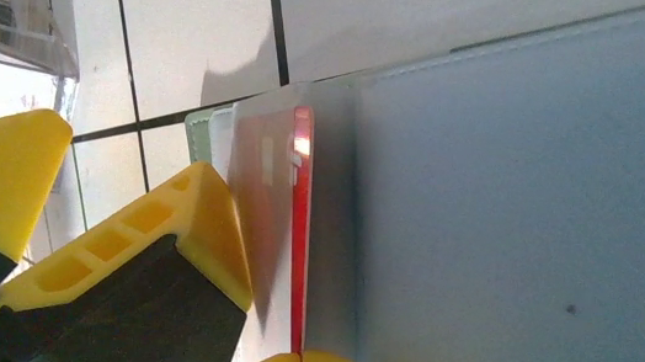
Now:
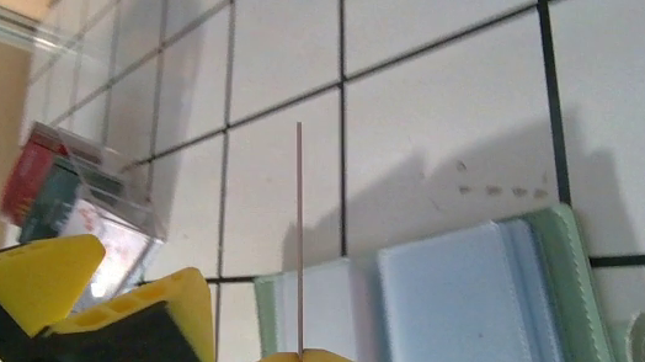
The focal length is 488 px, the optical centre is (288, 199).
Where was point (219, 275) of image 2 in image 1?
[137, 116]
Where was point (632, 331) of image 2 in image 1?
out of view
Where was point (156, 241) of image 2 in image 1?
[67, 82]
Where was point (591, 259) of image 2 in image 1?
out of view
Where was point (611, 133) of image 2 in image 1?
out of view
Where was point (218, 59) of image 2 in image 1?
out of view
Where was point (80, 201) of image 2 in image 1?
out of view
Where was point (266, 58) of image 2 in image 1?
out of view
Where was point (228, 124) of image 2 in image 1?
out of view
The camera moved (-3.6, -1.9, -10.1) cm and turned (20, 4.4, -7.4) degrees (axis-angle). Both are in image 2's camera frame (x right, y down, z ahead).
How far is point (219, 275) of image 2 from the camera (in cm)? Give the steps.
Same point in image 1: (137, 116)
Lens distortion: small
With the camera's turn undone = (137, 116) rotated by (-20, -4.4, 7.4) degrees = (97, 266)
Shift in x = 97 − 219 = -122 px
Pixels from centre = 97 − 288 = -191 px
Depth = (focal length × move right − pixels from centre × move ahead) / shift = (488 × (-3.6) − (-191) × (-10.1)) / (-122) = (-1756.8 − 1929.1) / (-122) = -3685.9 / (-122) = 30.2 cm
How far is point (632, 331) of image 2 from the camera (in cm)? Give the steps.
Same point in image 1: out of view, so can't triangulate
Depth ≈ 14.2 cm
